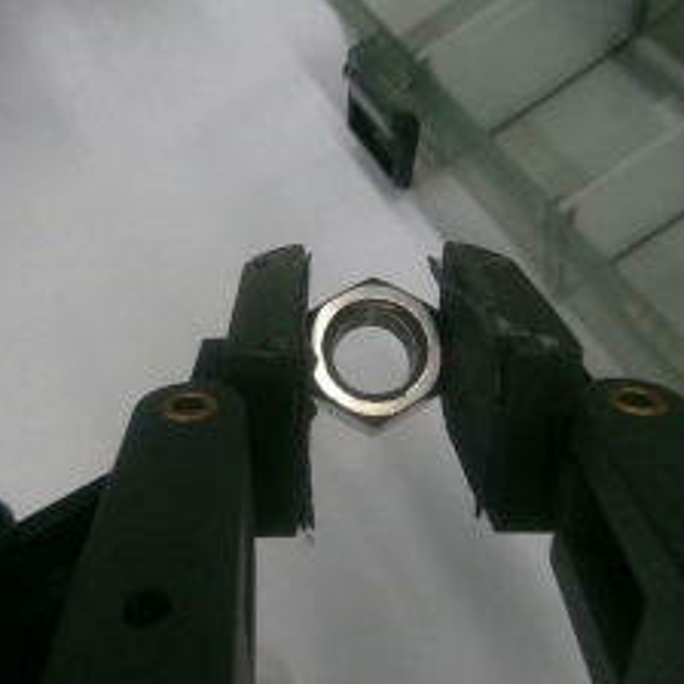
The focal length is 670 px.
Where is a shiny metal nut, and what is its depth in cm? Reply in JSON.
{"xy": [374, 306], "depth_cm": 9.3}
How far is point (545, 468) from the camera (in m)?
0.077
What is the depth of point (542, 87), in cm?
17.2
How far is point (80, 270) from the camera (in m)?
0.203
